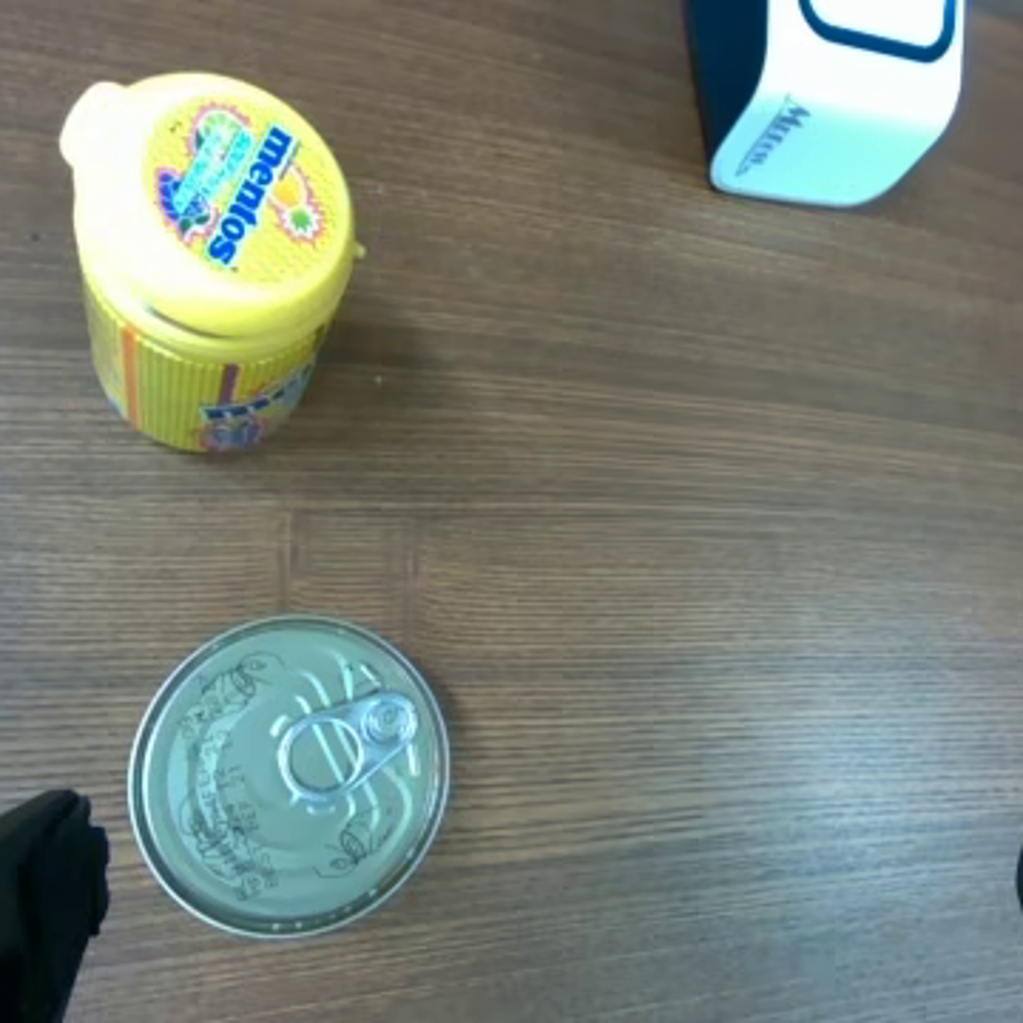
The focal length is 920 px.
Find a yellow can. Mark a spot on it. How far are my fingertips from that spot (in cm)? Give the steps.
Where the fingertips would meet: at (555, 838), depth ≈ 9.5 cm
Yellow can: at (217, 245), depth ≈ 17.5 cm
Ahead = object depth − fingertip depth = 17.5 − 9.5 = 8.0 cm
Right of the fingertips ≈ -6.5 cm
Down from the fingertips ≈ -8.5 cm
Total distance = √(ahead² + right² + down²) = √(8.0² + (-6.5)² + (-8.5)²) = 13.4 cm
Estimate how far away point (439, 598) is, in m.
0.279
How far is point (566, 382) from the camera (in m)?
0.314
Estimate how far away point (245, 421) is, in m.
0.237
